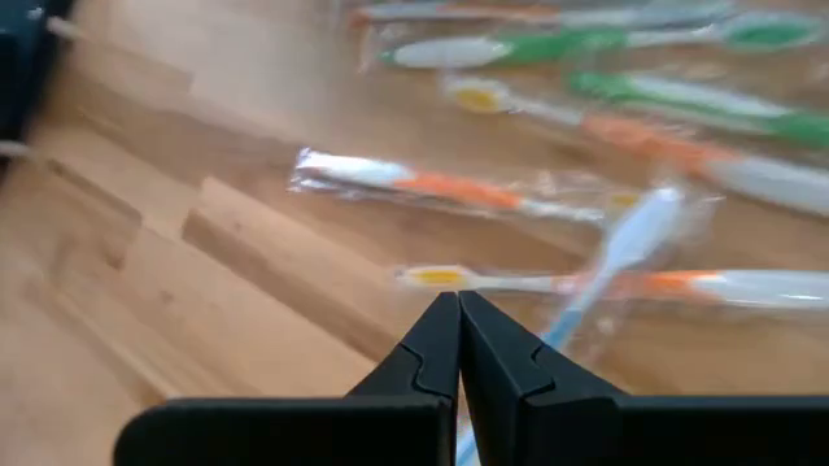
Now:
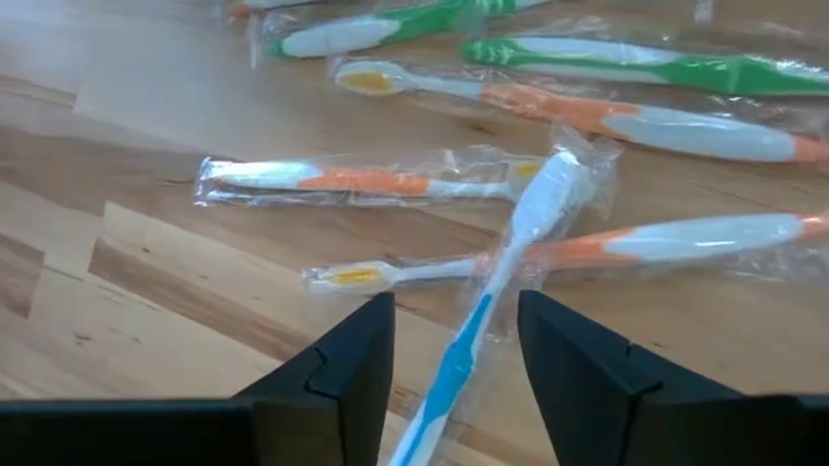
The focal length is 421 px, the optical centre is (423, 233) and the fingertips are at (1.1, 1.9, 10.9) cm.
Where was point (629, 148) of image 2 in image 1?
[726, 193]
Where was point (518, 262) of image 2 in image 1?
[605, 287]
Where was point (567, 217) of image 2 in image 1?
[657, 251]
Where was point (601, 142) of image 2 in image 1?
[698, 184]
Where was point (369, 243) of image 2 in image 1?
[451, 248]
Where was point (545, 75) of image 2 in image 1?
[648, 114]
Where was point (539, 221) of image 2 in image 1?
[633, 251]
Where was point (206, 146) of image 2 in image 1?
[309, 138]
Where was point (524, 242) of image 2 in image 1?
[615, 268]
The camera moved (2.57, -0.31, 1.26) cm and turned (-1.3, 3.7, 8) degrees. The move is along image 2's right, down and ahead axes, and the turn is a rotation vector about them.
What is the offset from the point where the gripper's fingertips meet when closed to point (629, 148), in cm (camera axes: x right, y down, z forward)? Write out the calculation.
In image 1: (726, 193)
Lens distortion: small
Without the rotation = (726, 193) rotated by (1.3, -3.7, -8) degrees = (679, 147)
Parallax in x = 679 - 629 = 50 px
Pixels from centre = 679 - 423 = 256 px
Depth = (focal length · move right - pixels from centre · move ahead) / parallax = (421 · 2.57 - 256 · 1.26) / 50 = (1081.97 - 322.56) / 50 = 759.41 / 50 = 15.2 cm
Right of the camera = (x - centre x) · depth / focal length = (629 - 423) · 15.2 / 421 = 7.4 cm
Down from the camera = (y - centre y) · depth / focal length = (148 - 233) · 15.2 / 421 = -3.1 cm
Offset = (right, down, depth) - fingertips = (7.4, -3.1, 15.2) - (1.1, 1.9, 10.9) = (6.3, -5.0, 4.3) cm
Would closing now pinch that exact spot? no
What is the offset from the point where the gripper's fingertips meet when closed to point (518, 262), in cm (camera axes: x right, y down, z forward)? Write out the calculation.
In image 1: (605, 287)
Lens distortion: small
Without the rotation = (605, 287) rotated by (1.3, -3.7, -8) degrees = (578, 253)
Parallax in x = 578 - 518 = 60 px
Pixels from centre = 578 - 423 = 155 px
Depth = (focal length · move right - pixels from centre · move ahead) / parallax = (421 · 2.57 - 155 · 1.26) / 60 = (1081.97 - 195.3) / 60 = 886.67 / 60 = 14.8 cm
Right of the camera = (x - centre x) · depth / focal length = (518 - 423) · 14.8 / 421 = 3.3 cm
Down from the camera = (y - centre y) · depth / focal length = (262 - 233) · 14.8 / 421 = 1.0 cm
Offset = (right, down, depth) - fingertips = (3.3, 1.0, 14.8) - (1.1, 1.9, 10.9) = (2.2, -0.9, 3.9) cm
Would closing now pinch that exact spot? no
